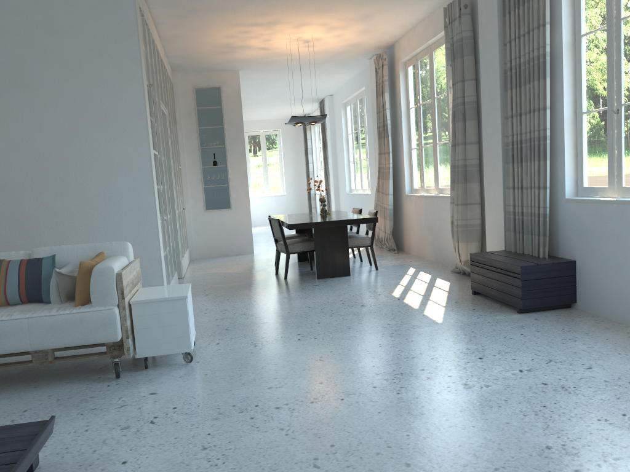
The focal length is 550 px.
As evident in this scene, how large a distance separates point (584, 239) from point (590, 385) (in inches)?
69.3

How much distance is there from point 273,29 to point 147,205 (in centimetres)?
338

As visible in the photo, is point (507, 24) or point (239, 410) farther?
point (507, 24)

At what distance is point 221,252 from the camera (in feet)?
32.1

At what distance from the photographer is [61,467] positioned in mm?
2453

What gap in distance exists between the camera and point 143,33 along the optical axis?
5437 mm

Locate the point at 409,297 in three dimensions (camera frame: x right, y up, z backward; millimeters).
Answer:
(939, -540, -5424)

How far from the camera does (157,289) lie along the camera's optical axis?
158 inches

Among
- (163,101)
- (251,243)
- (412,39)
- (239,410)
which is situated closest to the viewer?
(239,410)

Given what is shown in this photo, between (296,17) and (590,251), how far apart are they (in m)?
4.43

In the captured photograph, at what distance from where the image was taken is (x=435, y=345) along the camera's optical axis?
383 centimetres

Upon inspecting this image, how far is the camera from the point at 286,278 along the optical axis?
6937 millimetres

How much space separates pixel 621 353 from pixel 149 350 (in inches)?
120

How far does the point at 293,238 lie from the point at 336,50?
311cm

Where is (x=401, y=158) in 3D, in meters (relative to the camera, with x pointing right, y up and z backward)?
(1.35, 1.31, -8.52)

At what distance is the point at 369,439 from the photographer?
2511 mm

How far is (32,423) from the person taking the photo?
8.10 ft

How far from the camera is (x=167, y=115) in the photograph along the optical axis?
24.3ft

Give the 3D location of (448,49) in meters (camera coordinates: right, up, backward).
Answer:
(1.52, 2.20, -6.19)

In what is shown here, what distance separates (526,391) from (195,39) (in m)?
6.33

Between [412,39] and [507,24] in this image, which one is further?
[412,39]

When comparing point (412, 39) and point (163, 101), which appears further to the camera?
point (412, 39)

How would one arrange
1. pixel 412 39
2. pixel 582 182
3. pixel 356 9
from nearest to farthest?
pixel 582 182 → pixel 356 9 → pixel 412 39
